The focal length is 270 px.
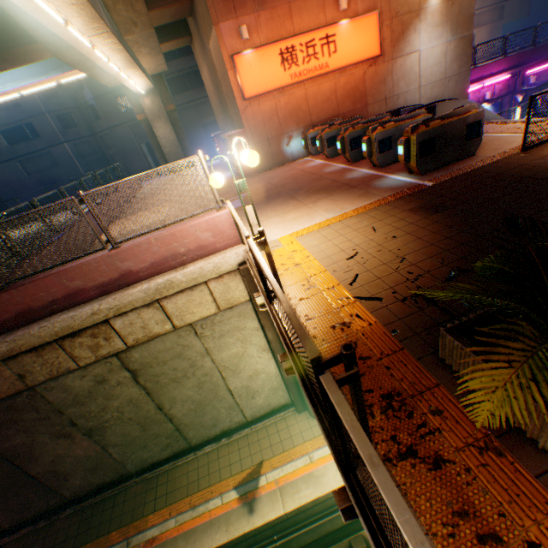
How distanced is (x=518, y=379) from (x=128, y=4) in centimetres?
1572

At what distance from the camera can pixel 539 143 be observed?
650cm

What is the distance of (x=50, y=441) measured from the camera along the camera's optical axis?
7500 millimetres

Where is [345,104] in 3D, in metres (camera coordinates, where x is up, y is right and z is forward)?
(8.27, 3.48, 13.33)

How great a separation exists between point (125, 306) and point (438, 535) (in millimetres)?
6269

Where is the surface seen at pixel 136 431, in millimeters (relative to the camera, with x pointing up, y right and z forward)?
(-4673, -4087, 8148)

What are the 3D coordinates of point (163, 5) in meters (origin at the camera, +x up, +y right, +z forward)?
(12.43, -5.13, 12.69)

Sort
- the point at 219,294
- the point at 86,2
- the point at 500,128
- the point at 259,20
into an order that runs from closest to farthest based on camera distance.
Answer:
the point at 219,294 → the point at 86,2 → the point at 500,128 → the point at 259,20

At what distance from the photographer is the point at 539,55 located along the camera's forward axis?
19.3 meters

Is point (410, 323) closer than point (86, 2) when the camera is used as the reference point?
Yes

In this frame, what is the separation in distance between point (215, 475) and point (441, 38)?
67.7ft

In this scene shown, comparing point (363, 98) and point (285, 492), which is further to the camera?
point (363, 98)

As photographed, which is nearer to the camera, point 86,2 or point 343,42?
point 86,2

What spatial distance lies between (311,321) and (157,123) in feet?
82.5

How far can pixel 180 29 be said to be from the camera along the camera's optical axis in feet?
56.6

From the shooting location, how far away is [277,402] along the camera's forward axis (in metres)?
9.27

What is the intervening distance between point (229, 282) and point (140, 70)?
15.5 m

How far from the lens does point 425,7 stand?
12.4m

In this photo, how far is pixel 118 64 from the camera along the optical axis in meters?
13.0

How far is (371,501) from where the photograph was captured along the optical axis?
1971mm

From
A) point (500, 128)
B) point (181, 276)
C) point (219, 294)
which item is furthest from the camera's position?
point (500, 128)

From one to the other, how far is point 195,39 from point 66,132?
2315 centimetres

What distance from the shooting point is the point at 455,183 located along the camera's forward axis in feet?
20.5
